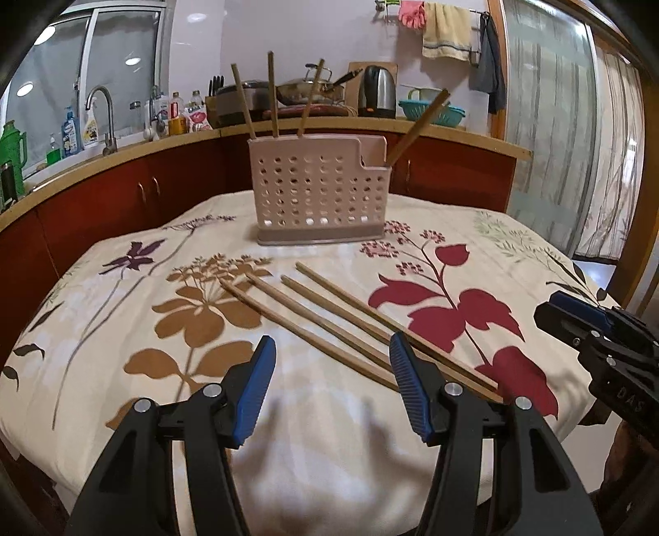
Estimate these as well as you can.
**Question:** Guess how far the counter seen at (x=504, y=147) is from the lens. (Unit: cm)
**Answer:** 52.9 centimeters

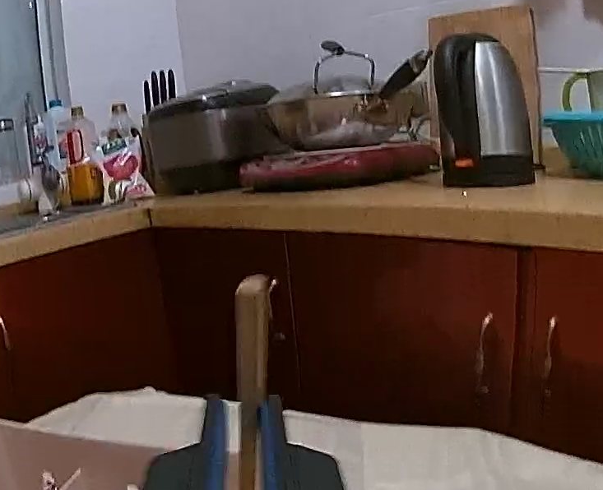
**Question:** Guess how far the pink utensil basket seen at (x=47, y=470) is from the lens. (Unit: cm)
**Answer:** 23.7 centimeters

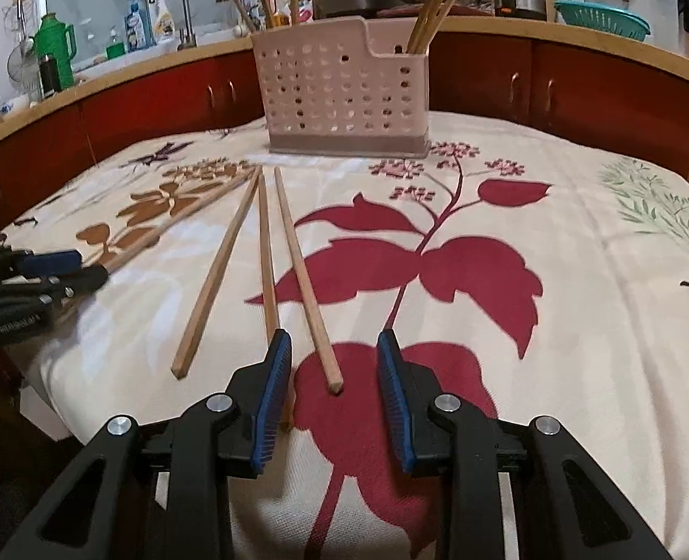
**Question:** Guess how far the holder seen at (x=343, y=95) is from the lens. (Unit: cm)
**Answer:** 29.6 centimeters

